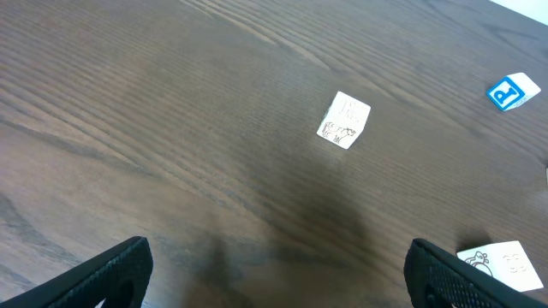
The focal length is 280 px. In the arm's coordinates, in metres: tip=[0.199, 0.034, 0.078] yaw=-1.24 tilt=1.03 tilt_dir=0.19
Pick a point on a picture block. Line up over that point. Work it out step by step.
Picture block: pixel (344, 120)
Spot straight below the gripper: (241, 284)
Offset right in the picture ≈ 0.068 m
Offset up in the picture ≈ 0.116 m
Picture right, in the arm's axes = (cos(yaw), sin(yaw)) = (cos(-1.24), sin(-1.24)) = (0.325, -0.946)
Picture up, in the arm's axes = (-sin(yaw), cos(yaw)) = (0.946, 0.325)
Move = offset right * picture right + offset up * picture up = 0.068 * (0.325, -0.946) + 0.116 * (0.946, 0.325) = (0.132, -0.027) m
Target = tip + move = (0.199, 0.034) + (0.132, -0.027) = (0.331, 0.007) m
Distance to move = sqrt(0.132^2 + (-0.027)^2) = 0.135 m
Already lined up (within 0.02 m)? 0.135 >= 0.02, so no
